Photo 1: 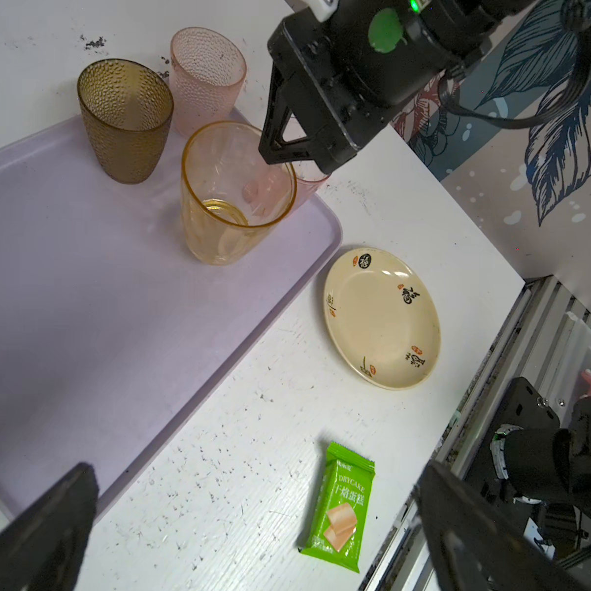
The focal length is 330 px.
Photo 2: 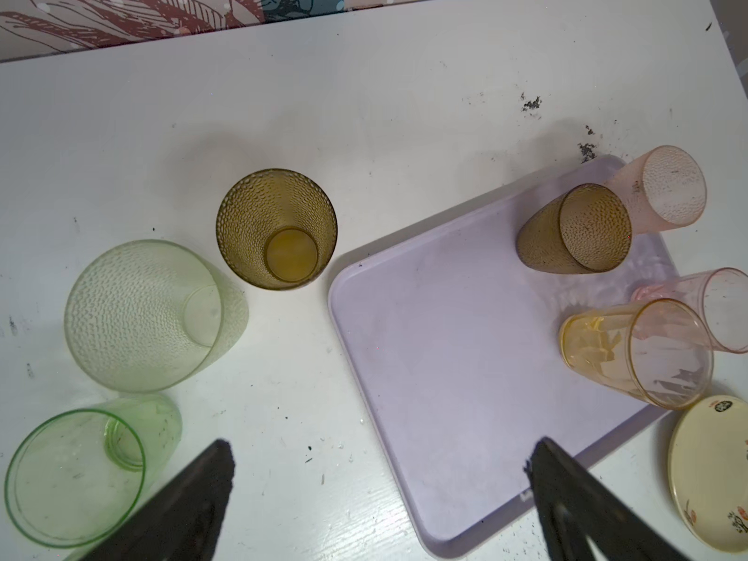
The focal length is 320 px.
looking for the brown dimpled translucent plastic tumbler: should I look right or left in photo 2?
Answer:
right
